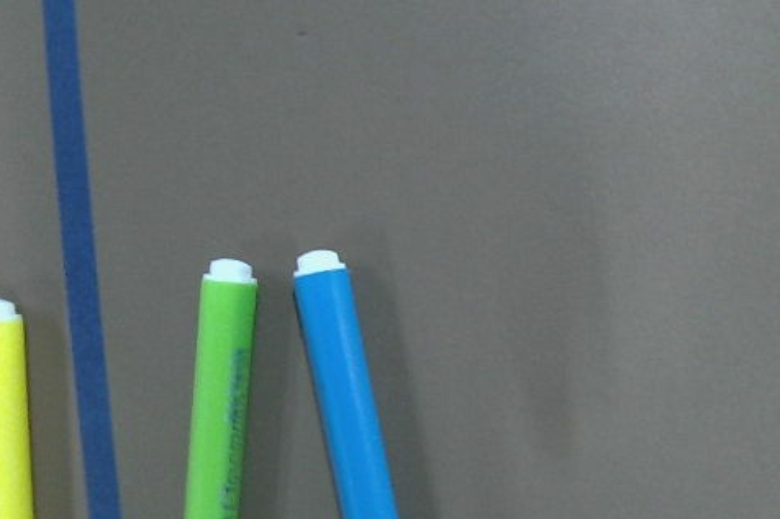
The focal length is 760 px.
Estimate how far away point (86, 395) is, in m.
0.217
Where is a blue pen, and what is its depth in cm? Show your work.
Location: (326, 313)
Opposite edges: (334, 480), (387, 469)
Size in pixels = √((387 - 334)² + (480 - 469)²) = 54 px
True size ≈ 1.4 cm
Depth = focal length · true size / size in pixels = 760 · 1.4 / 54 = 19.7 cm
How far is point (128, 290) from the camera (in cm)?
21.6
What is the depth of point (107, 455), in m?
0.217
